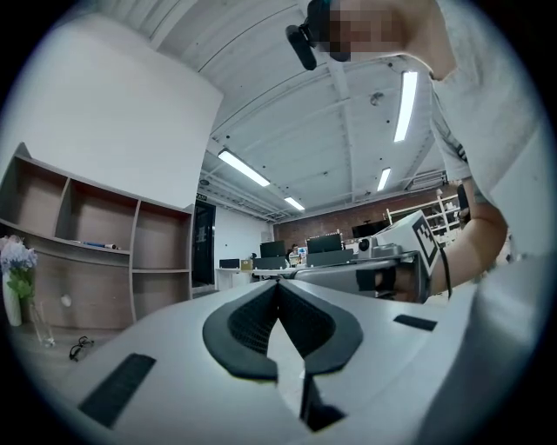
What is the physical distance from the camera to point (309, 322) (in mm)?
70

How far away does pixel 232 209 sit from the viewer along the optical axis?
4.179m

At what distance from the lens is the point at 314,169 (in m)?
2.879

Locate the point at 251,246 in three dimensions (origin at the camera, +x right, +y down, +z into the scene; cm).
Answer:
(-95.5, 90.3, 458.1)

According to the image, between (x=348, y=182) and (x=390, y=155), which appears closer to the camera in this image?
(x=390, y=155)

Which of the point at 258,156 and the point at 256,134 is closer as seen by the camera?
the point at 256,134

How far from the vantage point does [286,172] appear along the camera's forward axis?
9.556 ft

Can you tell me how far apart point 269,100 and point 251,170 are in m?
1.083

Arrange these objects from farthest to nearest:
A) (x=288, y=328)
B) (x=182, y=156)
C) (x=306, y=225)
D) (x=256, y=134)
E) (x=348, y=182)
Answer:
(x=306, y=225) > (x=348, y=182) > (x=256, y=134) > (x=182, y=156) > (x=288, y=328)

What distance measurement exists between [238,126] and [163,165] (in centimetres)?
153.3

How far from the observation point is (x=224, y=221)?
12.874 feet

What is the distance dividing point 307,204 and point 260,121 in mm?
3515

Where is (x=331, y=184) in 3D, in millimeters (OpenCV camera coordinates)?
(1540, -1059, 3562)

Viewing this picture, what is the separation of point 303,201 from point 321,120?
2986mm

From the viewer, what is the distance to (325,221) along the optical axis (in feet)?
15.356

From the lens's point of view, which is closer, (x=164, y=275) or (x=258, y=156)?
(x=164, y=275)

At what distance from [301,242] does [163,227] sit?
14.978ft

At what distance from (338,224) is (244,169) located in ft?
12.457

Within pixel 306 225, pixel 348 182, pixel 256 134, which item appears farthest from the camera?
pixel 306 225

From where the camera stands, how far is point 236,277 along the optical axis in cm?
377.2

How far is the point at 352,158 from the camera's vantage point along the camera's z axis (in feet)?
7.477

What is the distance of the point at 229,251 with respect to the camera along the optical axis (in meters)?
3.817

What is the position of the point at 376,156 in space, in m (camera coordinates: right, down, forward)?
(2.249, -1.474, 2.403)
